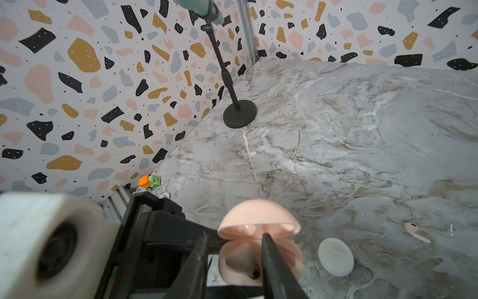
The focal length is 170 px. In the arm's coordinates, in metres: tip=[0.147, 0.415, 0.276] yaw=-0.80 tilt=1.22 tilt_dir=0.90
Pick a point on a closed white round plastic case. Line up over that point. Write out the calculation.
Closed white round plastic case: pixel (335, 257)
Going straight down, the gripper lands at: (235, 245)
Gap right in the image ≈ 0.083 m
Gap up in the image ≈ 0.028 m (as if seen from straight overhead; perspective puts the point's pixel below the landing spot)
Image right, in the arm's axes = (cos(yaw), sin(yaw)) = (cos(-0.80), sin(-0.80)) = (0.697, -0.717)
Image up, in the arm's axes = (-sin(yaw), cos(yaw)) = (0.717, 0.697)
Move = gap right × image right + gap up × image up = 0.083 × (0.697, -0.717) + 0.028 × (0.717, 0.697) = (0.078, -0.040) m
New position = tip + move = (0.147, 0.415) + (0.078, -0.040) = (0.225, 0.375) m
Length of the move = √(0.078² + (-0.040)²) = 0.088 m
Lined up before moving (within 0.02 m)? 0.088 ≥ 0.02, so no
